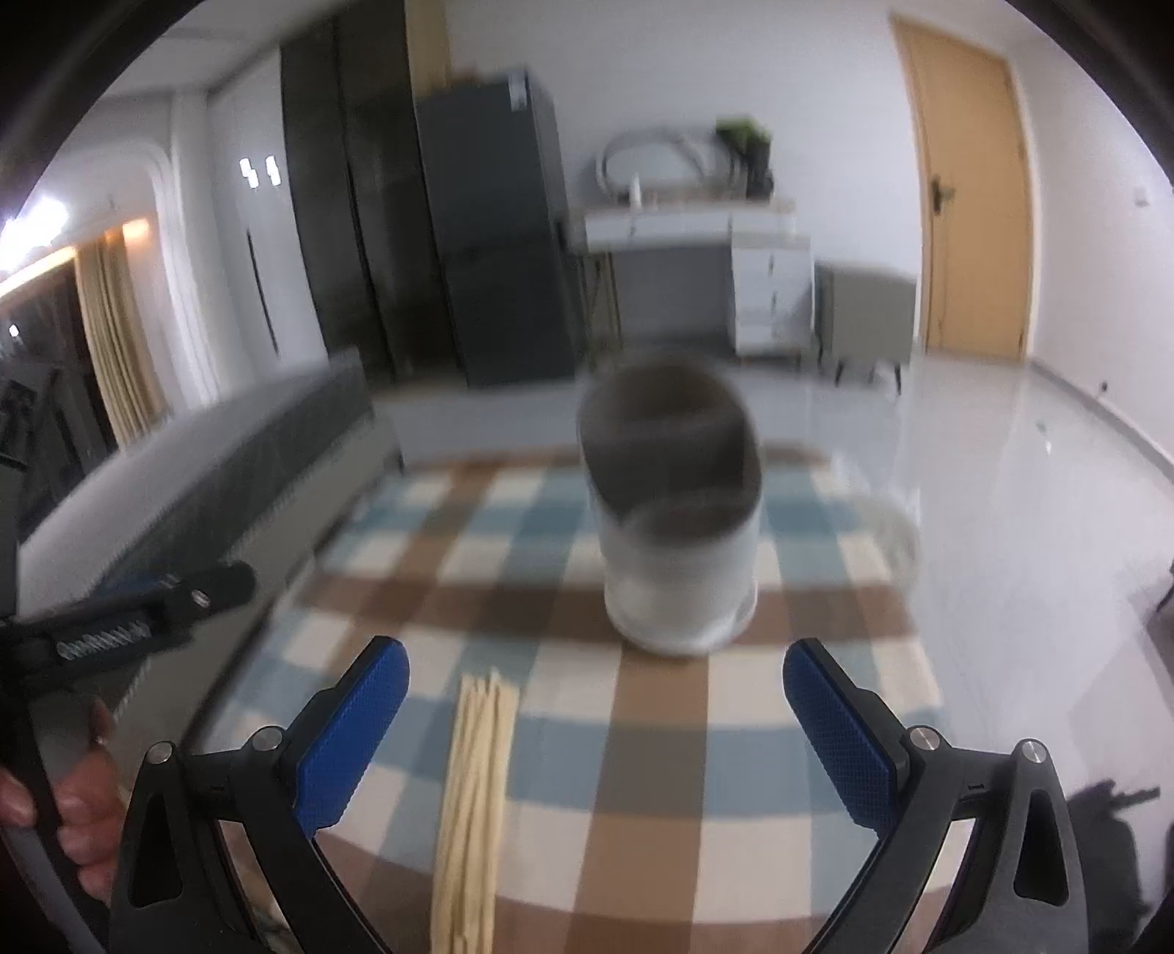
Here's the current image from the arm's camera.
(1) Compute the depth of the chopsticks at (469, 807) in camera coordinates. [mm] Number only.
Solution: 221
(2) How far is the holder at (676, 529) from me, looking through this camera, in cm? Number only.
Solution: 26.9
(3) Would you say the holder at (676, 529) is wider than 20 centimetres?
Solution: no
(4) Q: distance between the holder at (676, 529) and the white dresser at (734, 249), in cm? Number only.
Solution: 168.6
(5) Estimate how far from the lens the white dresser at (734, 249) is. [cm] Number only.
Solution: 150.8
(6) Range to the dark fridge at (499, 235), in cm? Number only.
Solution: 150.7
